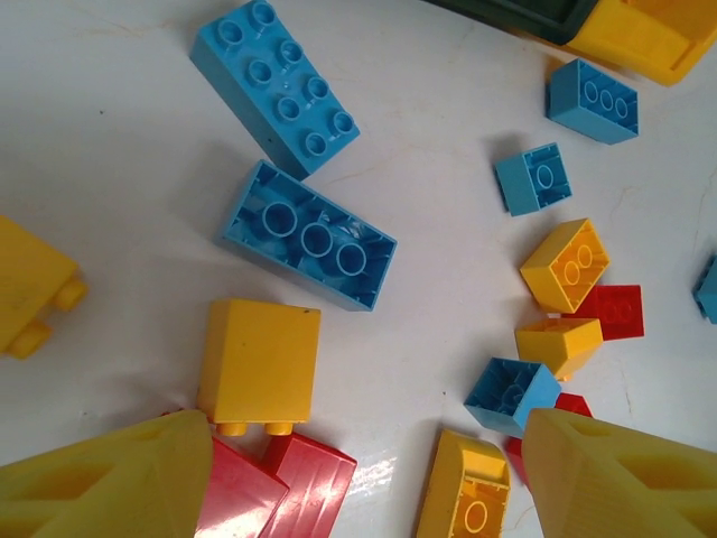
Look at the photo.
The approach depth from the fingertips to the yellow brick located at 258,364 is about 1.7 inches.
The horizontal offset in the image from the tool tip to the yellow brick located at 258,364 is 1.3 inches left.
Depth aside, aligning with the yellow lego located at 476,504 needs a move of 2.0 inches right and 4.2 inches down.
In the gripper's forward direction, the gap from the tips to the yellow lego located at 476,504 measures 2.4 inches.
